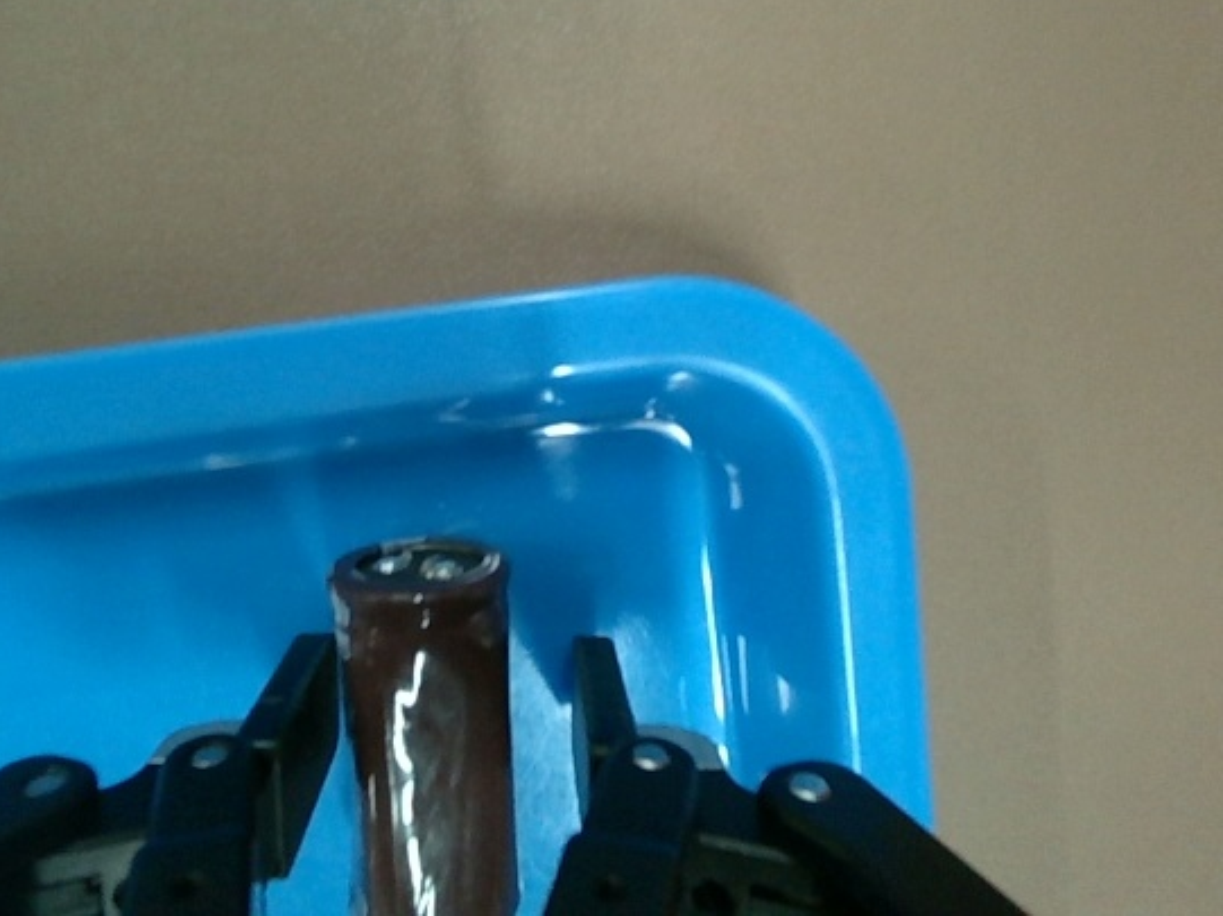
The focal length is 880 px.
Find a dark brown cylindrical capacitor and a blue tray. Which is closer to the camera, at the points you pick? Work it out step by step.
Dark brown cylindrical capacitor: at (421, 611), depth ≈ 13.3 cm
Blue tray: at (71, 552), depth ≈ 15.4 cm
Comparison: 13.3 < 15.4
Closer to the camera: dark brown cylindrical capacitor
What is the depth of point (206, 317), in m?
0.15
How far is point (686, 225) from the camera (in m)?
0.16
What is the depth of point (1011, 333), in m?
0.16
